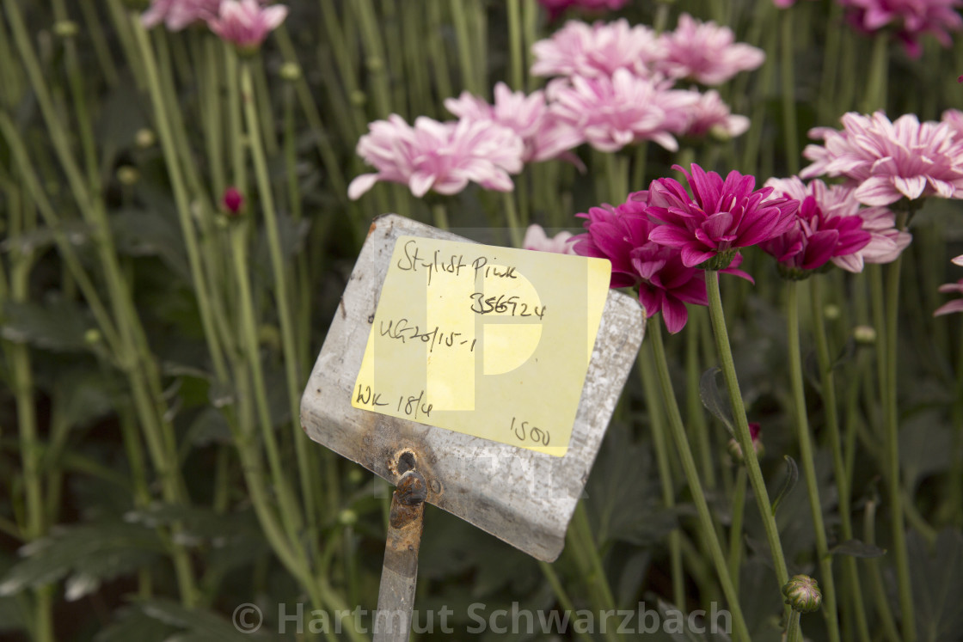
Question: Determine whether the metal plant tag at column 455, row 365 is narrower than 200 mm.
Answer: Yep.

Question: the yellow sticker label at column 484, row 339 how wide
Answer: 79 mm.

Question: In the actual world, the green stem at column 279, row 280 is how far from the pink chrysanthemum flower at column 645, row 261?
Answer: 238 mm.

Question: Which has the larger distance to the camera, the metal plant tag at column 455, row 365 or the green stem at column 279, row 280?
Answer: The green stem.

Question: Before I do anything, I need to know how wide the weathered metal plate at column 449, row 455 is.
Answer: 101 mm.

